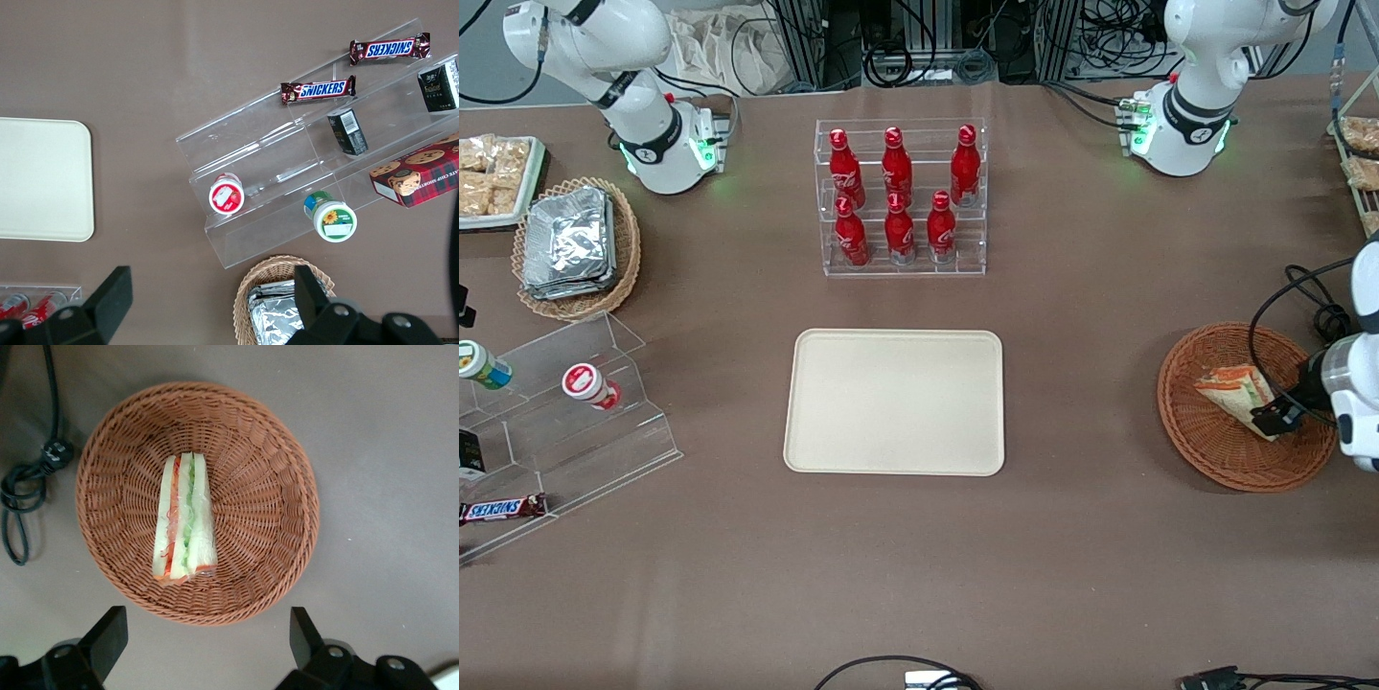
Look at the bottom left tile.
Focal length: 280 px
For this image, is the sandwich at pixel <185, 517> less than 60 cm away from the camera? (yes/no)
yes
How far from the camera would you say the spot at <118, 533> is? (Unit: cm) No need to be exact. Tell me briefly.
Seen from the camera, the spot at <118, 533> lies at a depth of 38 cm.
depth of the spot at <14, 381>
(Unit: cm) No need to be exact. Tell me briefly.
In camera coordinates, the spot at <14, 381> has a depth of 37 cm.
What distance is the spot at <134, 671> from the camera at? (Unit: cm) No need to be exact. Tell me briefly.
From the viewpoint of this photo, the spot at <134, 671> is 48 cm away.
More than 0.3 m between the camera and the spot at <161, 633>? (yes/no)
yes
